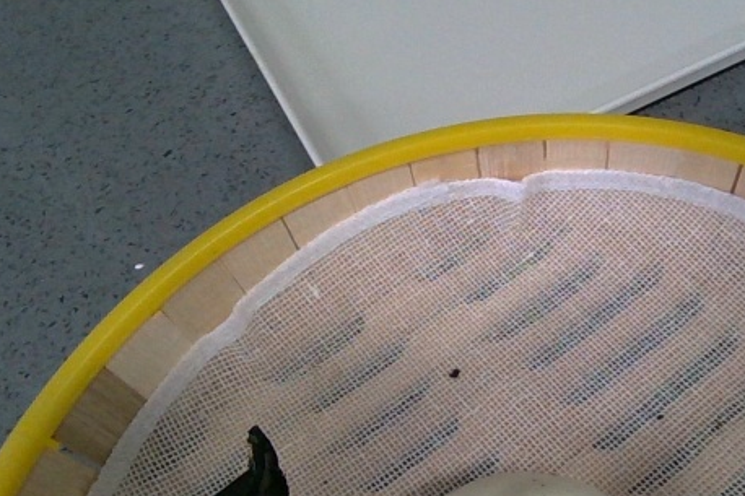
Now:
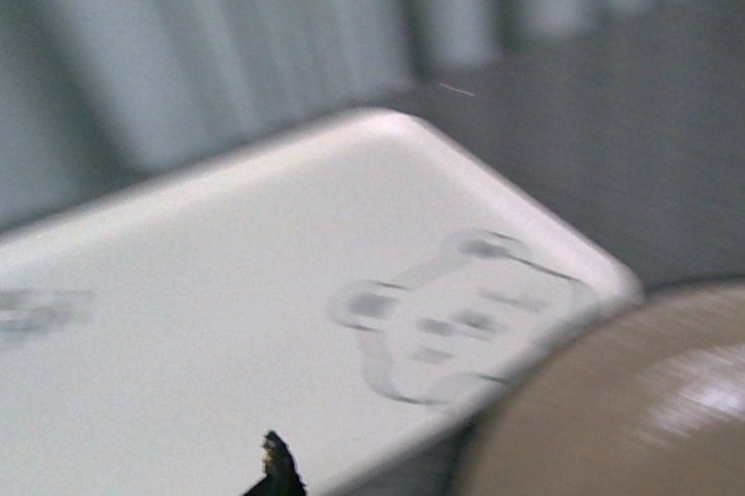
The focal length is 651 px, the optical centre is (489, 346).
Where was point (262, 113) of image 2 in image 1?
out of view
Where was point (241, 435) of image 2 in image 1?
[648, 8]
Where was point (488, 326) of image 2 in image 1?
out of view
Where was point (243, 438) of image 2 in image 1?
[652, 10]
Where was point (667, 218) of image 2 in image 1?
out of view
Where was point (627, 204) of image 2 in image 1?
out of view
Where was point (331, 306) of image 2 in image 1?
out of view
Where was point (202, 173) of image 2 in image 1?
out of view
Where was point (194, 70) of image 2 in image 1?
out of view
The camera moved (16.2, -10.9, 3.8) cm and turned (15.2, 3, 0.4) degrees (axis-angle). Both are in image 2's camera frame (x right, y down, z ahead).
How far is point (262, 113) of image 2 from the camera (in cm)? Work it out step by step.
Match in image 1: out of view, so can't triangulate
Estimated depth ≈ 46.8 cm
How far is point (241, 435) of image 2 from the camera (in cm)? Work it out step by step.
Match in image 1: (648, 8)
Lens distortion: small
With the camera's turn undone = (648, 8) rotated by (-15.2, -3, -0.4) degrees = (598, 206)
Disparity in x = 598 - 241 = 357 px
Pixels from centre = 598 - 489 = 109 px
Depth = (focal length * move right - pixels from centre * move ahead) / disparity = (651 * 16.2 - 109 * 3.8) / 357 = (10546.2 - 414.2) / 357 = 10132 / 357 = 28.4 cm
